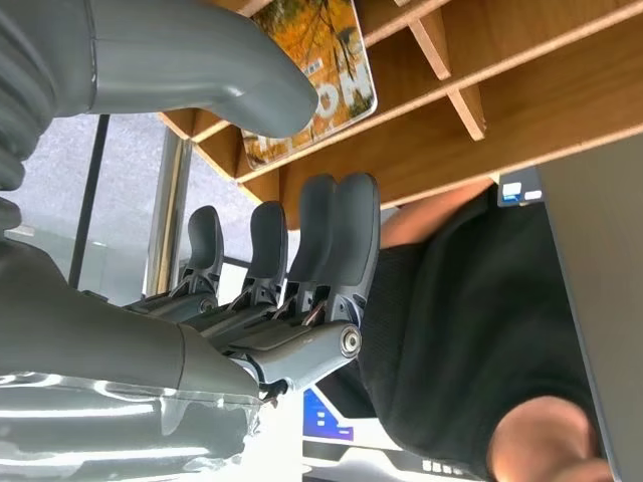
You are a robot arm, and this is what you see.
the spot at (233, 167) depth from viewpoint ... 194mm.
sensor-to-spot at (324, 89) distance ... 137mm.
the spot at (333, 102) depth value ... 135mm.
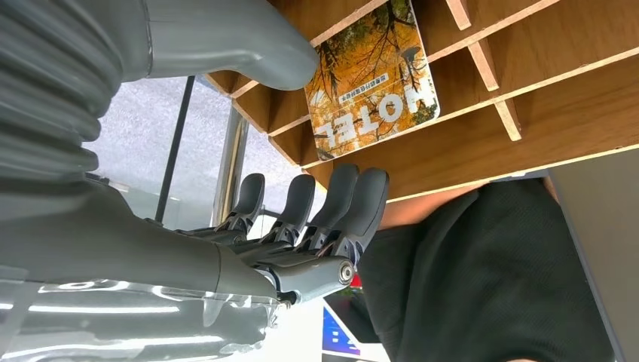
the spot at (359, 73) depth from viewpoint ... 129mm.
sensor-to-card at (373, 82) distance ... 125mm.
the spot at (554, 141) depth value ... 125mm.
